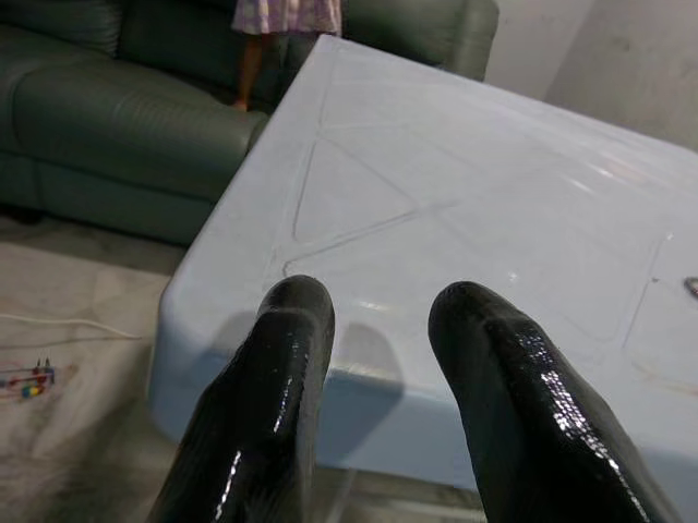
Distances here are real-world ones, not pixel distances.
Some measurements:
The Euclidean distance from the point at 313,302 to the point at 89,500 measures 94 cm.
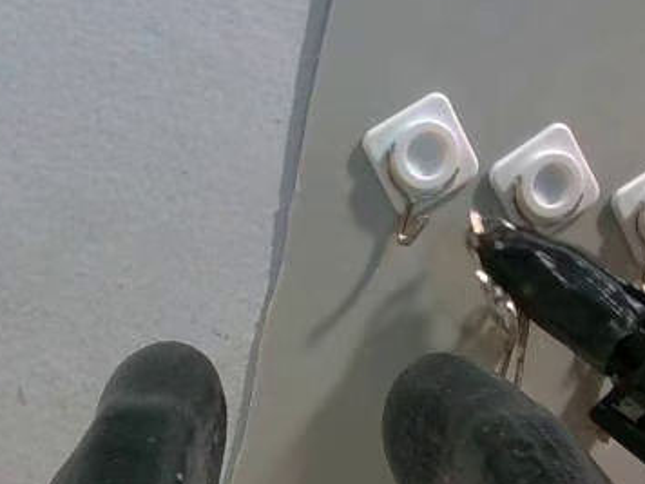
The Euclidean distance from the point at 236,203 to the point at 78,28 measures 10 cm.
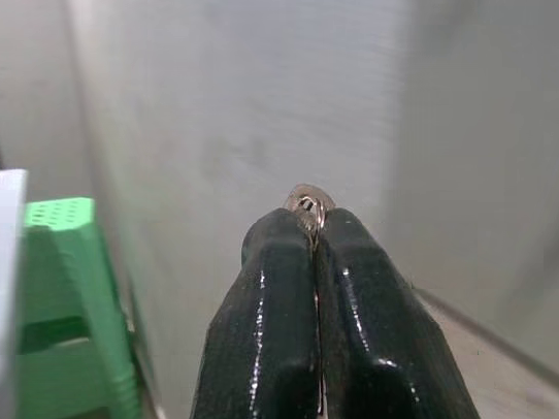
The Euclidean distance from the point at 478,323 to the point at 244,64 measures 25 cm.
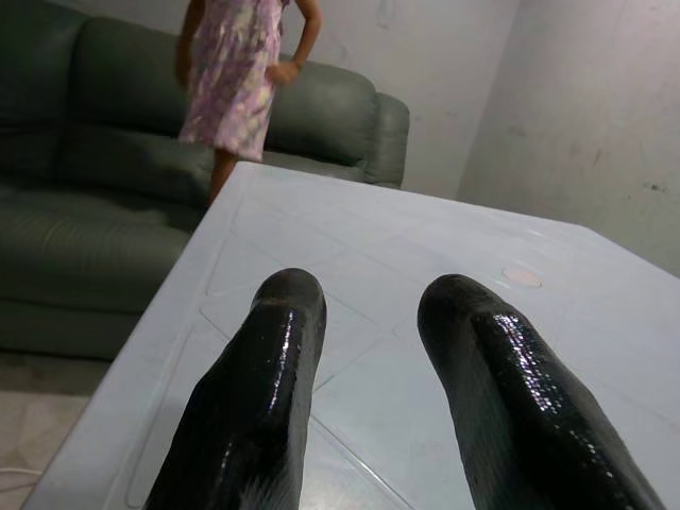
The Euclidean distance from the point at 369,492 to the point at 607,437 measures 17 cm.
